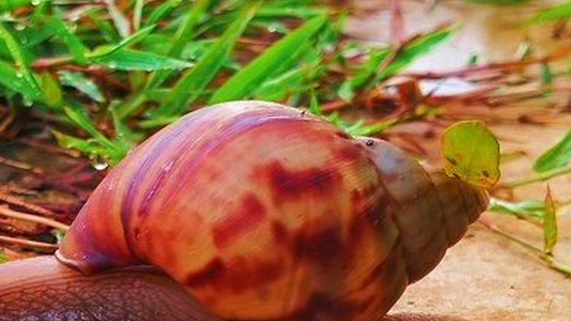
How far into the scene is point (x=111, y=89), counting from the camera?

I'd say 12.7 inches.

Range to the snail?

8.7 inches, roughly.

How much distance separates the camera from the green grass blade @ (x=270, y=62)?

Its depth is about 12.3 inches.

is the camera less than 20 inches away from the snail shell

Yes

How far away from the viewer does point (x=551, y=190) sit?

It's about 12.5 inches away.

How far is point (x=482, y=248) beyond point (x=22, y=279) as seen from the camera?

Point (x=482, y=248) is 2.3 inches farther back.

Between the snail @ (x=222, y=264) and the green grass blade @ (x=270, y=62), what's the distance?

Roughly 4.1 inches in a straight line.

